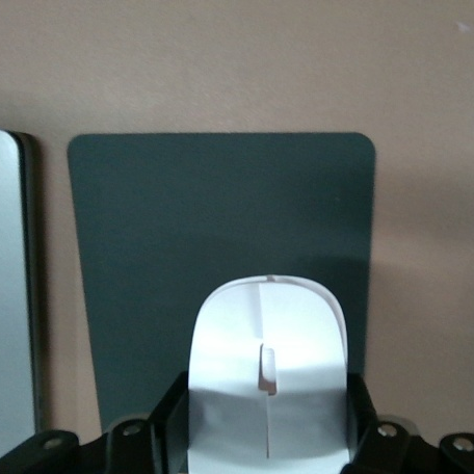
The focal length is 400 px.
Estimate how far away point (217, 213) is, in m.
0.212
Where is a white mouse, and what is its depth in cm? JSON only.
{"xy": [267, 369], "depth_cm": 13.3}
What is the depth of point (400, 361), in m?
0.221
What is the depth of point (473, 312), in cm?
21.1
